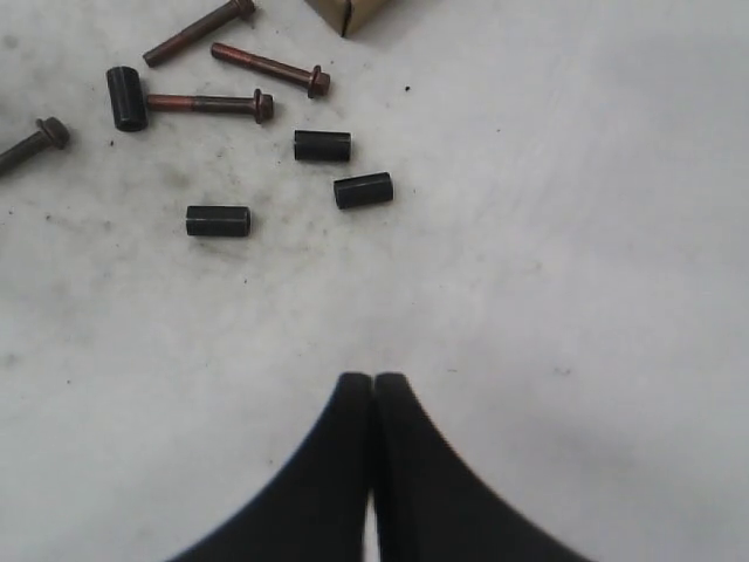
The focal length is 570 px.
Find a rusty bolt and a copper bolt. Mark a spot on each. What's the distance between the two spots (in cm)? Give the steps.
Rusty bolt: pixel (53, 134), depth ≈ 32.8 cm
Copper bolt: pixel (259, 105), depth ≈ 34.1 cm
Offset across the image ≈ 11.5 cm
Depth offset = 34.1 - 32.8 = 1.3 cm
Straight-line distance = sqrt(offset across the image^2 + depth offset^2) = sqrt(11.5^2 + 1.3^2) = 11.6 cm
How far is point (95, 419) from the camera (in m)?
0.321
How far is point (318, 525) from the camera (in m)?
0.067
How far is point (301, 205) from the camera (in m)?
0.350
